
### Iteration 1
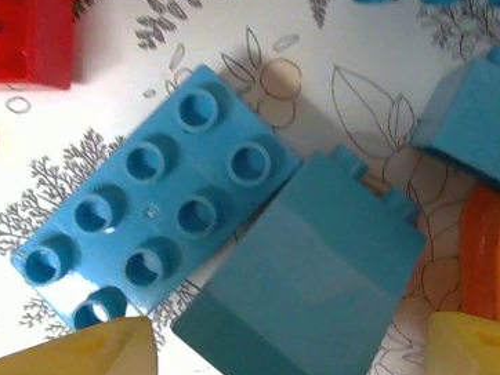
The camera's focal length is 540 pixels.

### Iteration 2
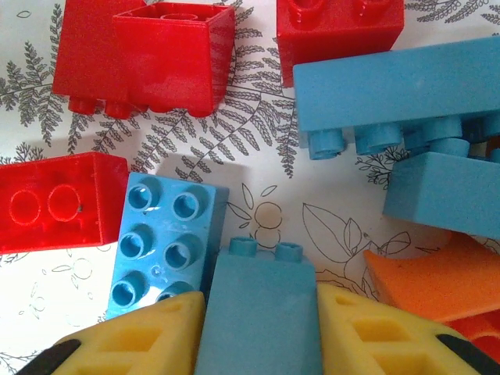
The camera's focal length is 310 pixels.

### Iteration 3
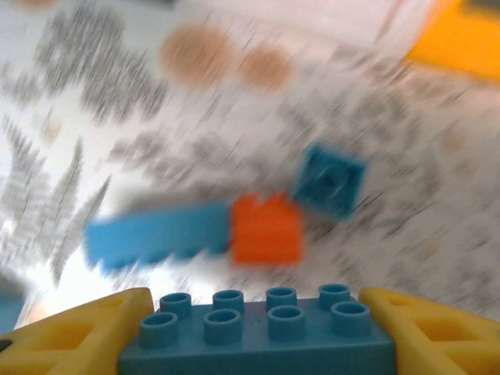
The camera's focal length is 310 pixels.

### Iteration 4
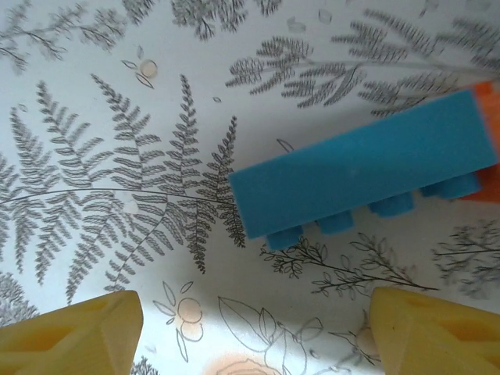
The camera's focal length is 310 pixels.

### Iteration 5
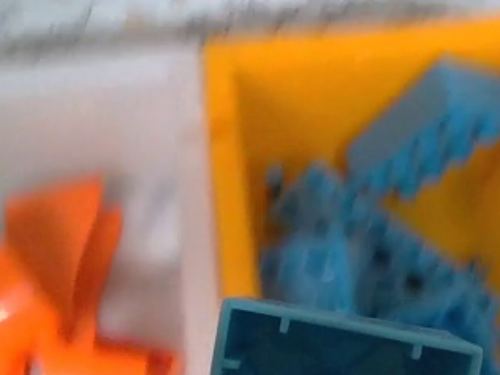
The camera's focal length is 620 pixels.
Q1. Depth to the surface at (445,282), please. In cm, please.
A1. 22.5 cm

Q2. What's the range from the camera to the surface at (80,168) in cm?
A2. 25.1 cm

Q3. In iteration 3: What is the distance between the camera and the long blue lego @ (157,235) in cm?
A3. 13.5 cm

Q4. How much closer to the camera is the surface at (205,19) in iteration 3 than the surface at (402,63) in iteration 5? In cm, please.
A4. 3.5 cm

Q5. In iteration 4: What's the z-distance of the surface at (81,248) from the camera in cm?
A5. 13.3 cm

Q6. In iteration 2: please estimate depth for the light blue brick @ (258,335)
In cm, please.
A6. 7.8 cm

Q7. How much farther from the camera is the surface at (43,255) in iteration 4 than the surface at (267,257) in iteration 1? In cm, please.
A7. 3.5 cm

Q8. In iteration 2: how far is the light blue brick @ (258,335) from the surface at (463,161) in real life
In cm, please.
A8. 6.9 cm

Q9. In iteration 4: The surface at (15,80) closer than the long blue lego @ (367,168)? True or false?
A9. false

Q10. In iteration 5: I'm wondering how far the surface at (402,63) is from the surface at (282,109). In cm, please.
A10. 4.6 cm

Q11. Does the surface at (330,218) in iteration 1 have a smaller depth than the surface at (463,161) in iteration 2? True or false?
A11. false

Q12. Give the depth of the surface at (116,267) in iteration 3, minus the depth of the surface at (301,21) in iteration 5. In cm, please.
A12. -18.2 cm

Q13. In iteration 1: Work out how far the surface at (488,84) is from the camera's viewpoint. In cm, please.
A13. 9.7 cm

